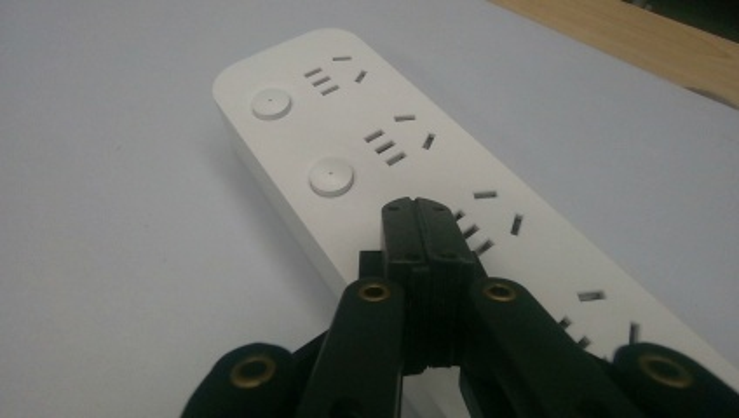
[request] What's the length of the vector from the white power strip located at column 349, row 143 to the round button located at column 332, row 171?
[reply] Approx. 0.6 inches.
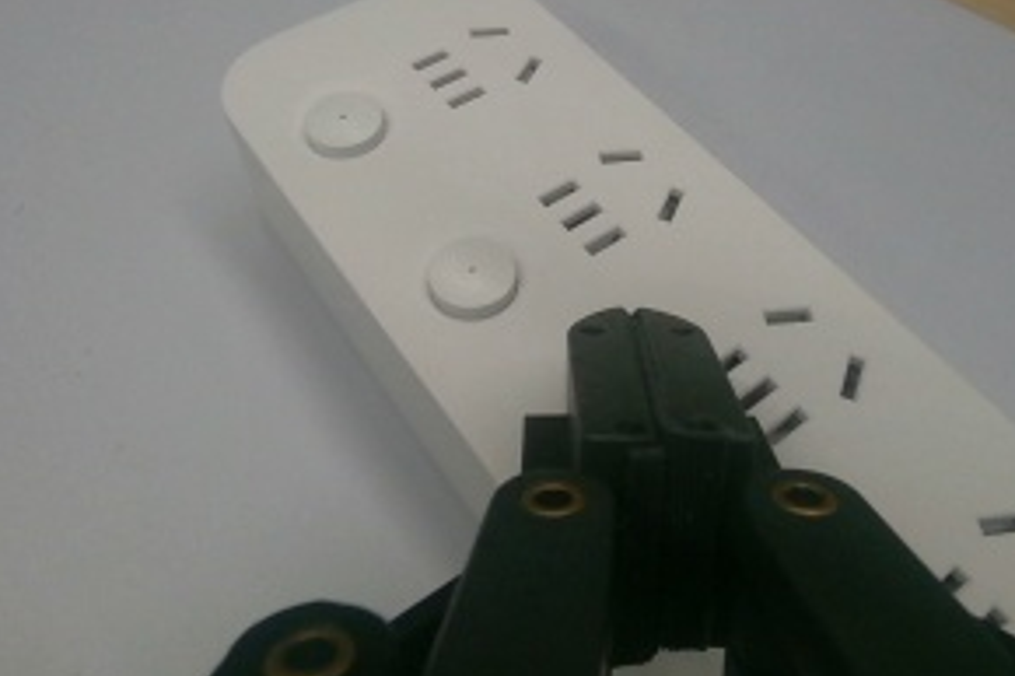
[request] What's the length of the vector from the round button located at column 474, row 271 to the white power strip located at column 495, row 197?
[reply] Approx. 0.7 inches.
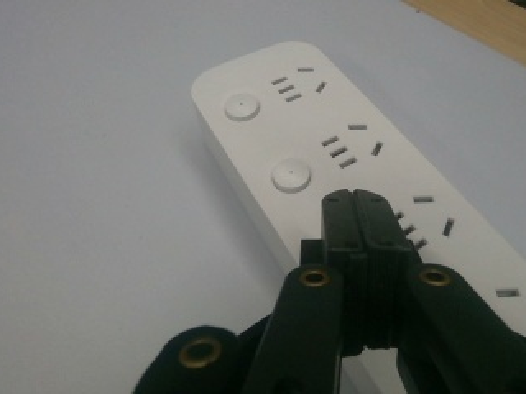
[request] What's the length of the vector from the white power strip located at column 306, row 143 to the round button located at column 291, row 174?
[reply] Approx. 0.7 inches.
